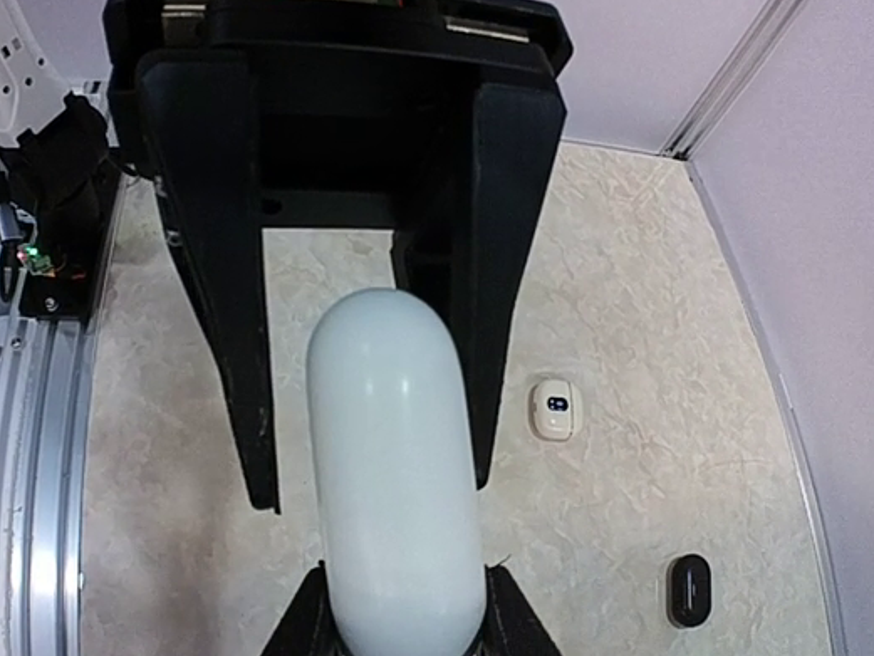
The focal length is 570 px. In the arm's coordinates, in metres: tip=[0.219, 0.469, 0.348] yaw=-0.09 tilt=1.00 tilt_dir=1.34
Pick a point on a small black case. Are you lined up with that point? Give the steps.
Small black case: at (688, 589)
Where the gripper would land, going straight down: (408, 593)
Gap right in the image ≈ 0.319 m
Gap up in the image ≈ -0.007 m
Image right, in the arm's axes = (cos(yaw), sin(yaw)) = (cos(-0.09), sin(-0.09)) = (0.996, -0.090)
Image up, in the arm's axes = (-sin(yaw), cos(yaw)) = (0.090, 0.996)
Move = gap right * image right + gap up * image up = 0.319 * (0.996, -0.090) + (-0.007) * (0.090, 0.996) = (0.317, -0.036) m
Goal = tip + move = (0.219, 0.469) + (0.317, -0.036) = (0.536, 0.433) m
Distance to move = sqrt(0.317^2 + (-0.036)^2) = 0.319 m
Lined up (within 0.02 m)? 0.319 >= 0.02, so no
